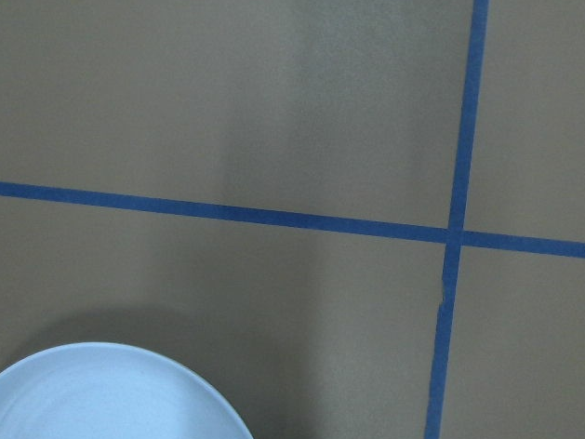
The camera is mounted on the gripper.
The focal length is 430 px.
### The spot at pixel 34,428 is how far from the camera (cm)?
29.5

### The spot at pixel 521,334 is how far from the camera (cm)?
27.9

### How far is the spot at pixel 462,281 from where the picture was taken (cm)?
28.1

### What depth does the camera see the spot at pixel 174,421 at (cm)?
29.0

